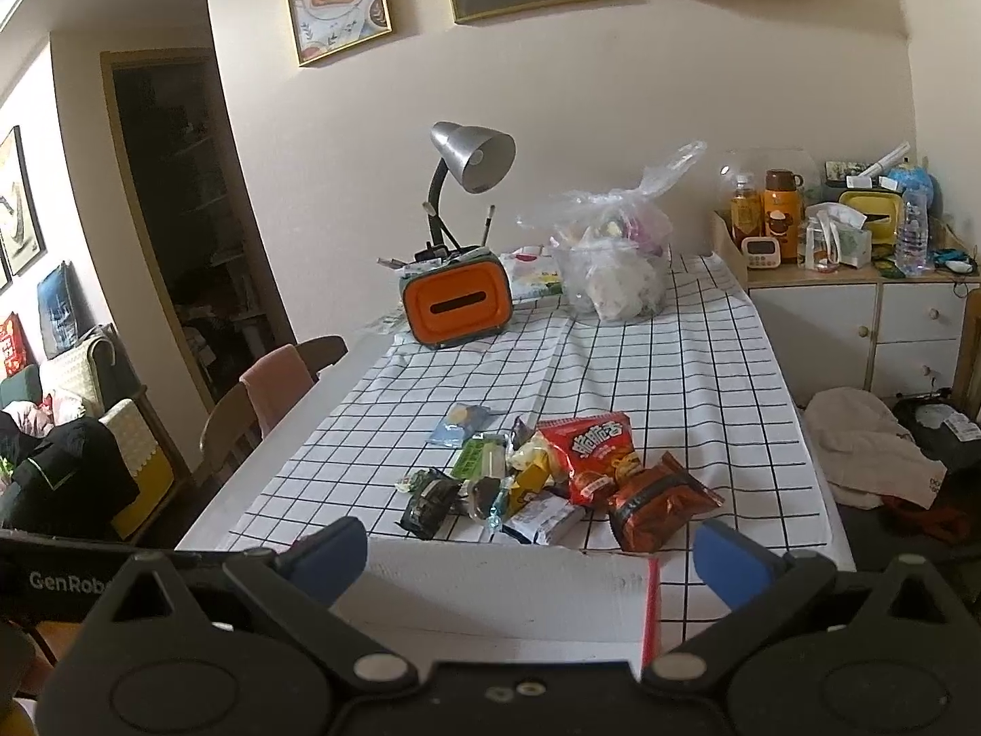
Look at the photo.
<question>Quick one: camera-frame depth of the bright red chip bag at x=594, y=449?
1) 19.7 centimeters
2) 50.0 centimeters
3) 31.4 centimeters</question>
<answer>2) 50.0 centimeters</answer>
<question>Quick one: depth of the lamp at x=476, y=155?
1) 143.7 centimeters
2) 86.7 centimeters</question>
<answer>2) 86.7 centimeters</answer>
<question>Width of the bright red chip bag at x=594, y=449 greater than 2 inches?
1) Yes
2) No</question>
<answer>1) Yes</answer>
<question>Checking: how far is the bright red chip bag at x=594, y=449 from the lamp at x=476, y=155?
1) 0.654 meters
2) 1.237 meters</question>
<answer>1) 0.654 meters</answer>
